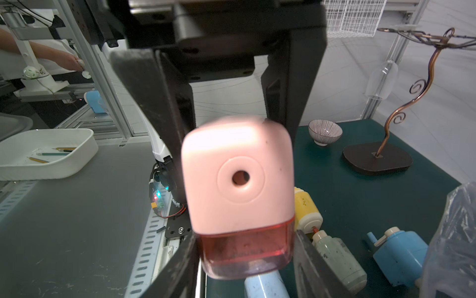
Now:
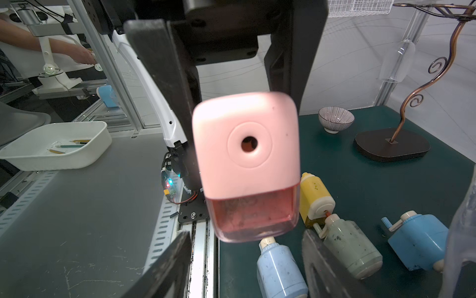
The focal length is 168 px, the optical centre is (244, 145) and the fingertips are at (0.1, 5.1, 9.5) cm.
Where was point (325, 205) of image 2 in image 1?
[313, 222]
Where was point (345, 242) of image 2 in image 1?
[331, 260]
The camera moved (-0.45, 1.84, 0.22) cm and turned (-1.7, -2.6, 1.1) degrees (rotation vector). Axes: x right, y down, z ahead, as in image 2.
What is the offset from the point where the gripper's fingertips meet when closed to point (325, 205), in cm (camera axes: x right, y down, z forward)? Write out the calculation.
Same point in image 1: (313, 222)
Lens distortion: small, but non-square pixels can throw off triangulation
Depth by eye ≈ 30.7 cm
Right of the camera ≈ 14.8 cm
Down from the camera ≈ 10.4 cm
From the fingertips = (right, down, depth) - fingertips = (14.8, 10.4, 30.7) - (0.1, 5.1, 9.5) = (14.7, 5.3, 21.2) cm
Between the fingers? no
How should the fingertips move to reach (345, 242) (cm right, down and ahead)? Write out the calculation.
Same point in image 1: (331, 260)
Lens distortion: small, but non-square pixels can throw off triangulation
Depth by eye ≈ 26.6 cm
Right of the camera ≈ 16.1 cm
Down from the camera ≈ 14.4 cm
From the fingertips = (right, down, depth) - fingertips = (16.1, 14.4, 26.6) - (0.1, 5.1, 9.5) = (16.0, 9.3, 17.1) cm
Between the fingers? no
